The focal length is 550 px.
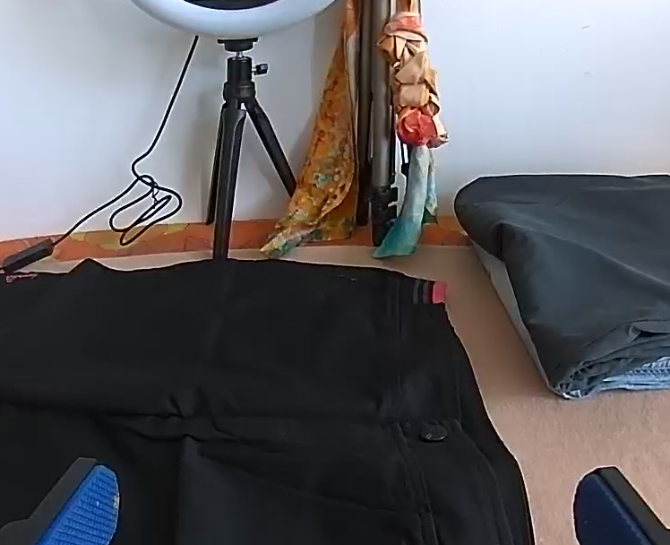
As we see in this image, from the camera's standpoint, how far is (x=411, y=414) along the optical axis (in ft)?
1.10

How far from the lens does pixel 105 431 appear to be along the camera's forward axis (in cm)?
32.8

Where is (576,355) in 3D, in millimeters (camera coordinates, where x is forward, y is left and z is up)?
(321, -152, -51)

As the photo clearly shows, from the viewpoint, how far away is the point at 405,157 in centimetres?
50.5

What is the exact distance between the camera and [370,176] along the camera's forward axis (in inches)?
22.03

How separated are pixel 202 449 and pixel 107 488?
8.38 inches

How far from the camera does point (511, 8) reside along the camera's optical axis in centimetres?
51.2

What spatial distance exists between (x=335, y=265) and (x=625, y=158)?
0.38 metres

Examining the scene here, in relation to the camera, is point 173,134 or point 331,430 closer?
point 331,430

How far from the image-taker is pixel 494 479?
26.7cm

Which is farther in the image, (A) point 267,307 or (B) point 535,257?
(A) point 267,307

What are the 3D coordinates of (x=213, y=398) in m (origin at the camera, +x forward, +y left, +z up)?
(0.342, 0.078, -0.080)

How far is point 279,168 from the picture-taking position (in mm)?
574

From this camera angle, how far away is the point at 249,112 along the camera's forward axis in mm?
528

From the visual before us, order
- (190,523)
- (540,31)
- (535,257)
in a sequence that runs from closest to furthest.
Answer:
(190,523) < (535,257) < (540,31)

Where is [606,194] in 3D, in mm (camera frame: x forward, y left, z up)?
(467, -253, 76)

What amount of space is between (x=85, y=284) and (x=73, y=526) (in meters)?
0.45

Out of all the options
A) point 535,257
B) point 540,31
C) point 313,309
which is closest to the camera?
point 535,257

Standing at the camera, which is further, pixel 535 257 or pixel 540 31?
pixel 540 31

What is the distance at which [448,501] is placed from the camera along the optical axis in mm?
259

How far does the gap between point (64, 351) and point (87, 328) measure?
0.113 ft

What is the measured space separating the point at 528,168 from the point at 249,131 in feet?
1.03

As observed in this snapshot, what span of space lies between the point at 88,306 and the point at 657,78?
2.155 feet
